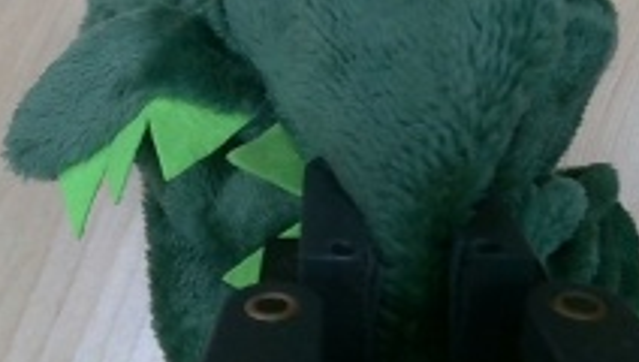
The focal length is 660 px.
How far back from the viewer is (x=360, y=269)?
7.9 centimetres

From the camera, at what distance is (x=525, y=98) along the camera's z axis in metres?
0.09

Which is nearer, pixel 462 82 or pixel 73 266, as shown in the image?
pixel 462 82

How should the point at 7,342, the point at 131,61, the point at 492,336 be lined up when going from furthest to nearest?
the point at 7,342
the point at 131,61
the point at 492,336

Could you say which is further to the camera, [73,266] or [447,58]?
[73,266]

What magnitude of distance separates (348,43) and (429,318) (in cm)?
3.9

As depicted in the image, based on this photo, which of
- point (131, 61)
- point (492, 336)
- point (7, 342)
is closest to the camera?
point (492, 336)

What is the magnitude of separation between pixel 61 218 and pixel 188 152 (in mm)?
122

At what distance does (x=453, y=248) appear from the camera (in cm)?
8.5

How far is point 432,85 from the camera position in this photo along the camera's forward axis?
0.279 feet

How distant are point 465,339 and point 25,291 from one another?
7.15 inches

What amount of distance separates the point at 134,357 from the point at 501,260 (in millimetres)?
169

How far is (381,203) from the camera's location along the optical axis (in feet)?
0.29

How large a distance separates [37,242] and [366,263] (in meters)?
0.17

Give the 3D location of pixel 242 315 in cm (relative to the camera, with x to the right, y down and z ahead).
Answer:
(-0.8, 1.5, 7.1)

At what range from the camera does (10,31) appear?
224 millimetres

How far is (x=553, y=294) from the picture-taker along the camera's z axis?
0.07 meters

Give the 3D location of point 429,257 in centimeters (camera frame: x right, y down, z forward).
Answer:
(1.5, 1.0, 8.8)

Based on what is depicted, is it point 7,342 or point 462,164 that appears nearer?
point 462,164

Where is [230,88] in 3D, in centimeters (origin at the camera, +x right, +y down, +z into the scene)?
(-1.6, -1.7, 11.7)

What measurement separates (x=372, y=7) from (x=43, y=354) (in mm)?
183

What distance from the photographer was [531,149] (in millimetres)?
102

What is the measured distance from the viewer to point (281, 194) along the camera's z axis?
11.9 centimetres
